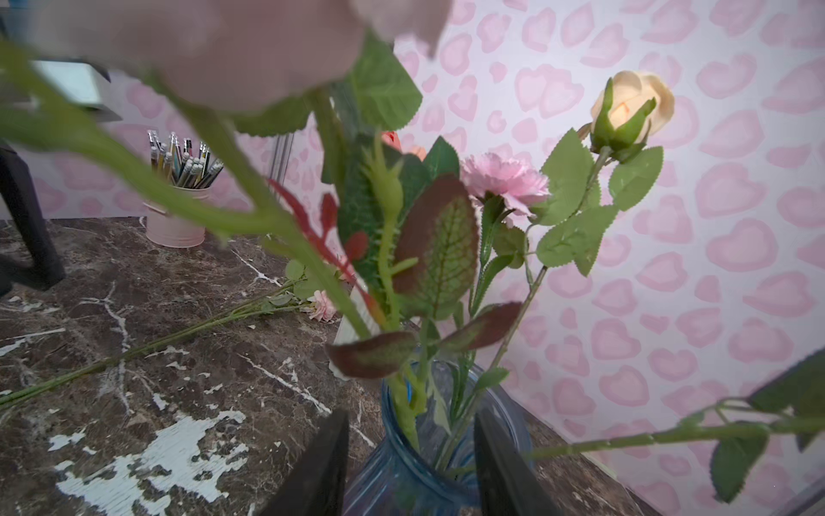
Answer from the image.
**Question:** How far must the arm move sideways so the gripper is aligned with the blue vase in centimetres? Answer in a sentence.
**Answer:** The lateral move that lines the hand up with the blue vase is 0.8 cm to the left.

**Question:** How far do I need to slide sideways to line up with the pale pink peony @ x=508, y=178 in centimetres? Answer in a sentence.
**Answer:** To line the gripper up with the pale pink peony @ x=508, y=178, it needs to move 6.6 cm to the right.

**Question:** How far in front of the tool tip does the pale pink peony @ x=508, y=178 sit along the gripper's pointing direction, ignoring sideways offset in centimetres? Answer in a sentence.
**Answer:** The gripper's remaining advance to be level with the pale pink peony @ x=508, y=178 is 13.8 cm.

**Question:** How far forward of the tool tip is the blue vase, along the tool axis in centimetres? Answer in a sentence.
**Answer:** Measured along the approach axis, the fingertips are short of the blue vase by 3.5 cm.

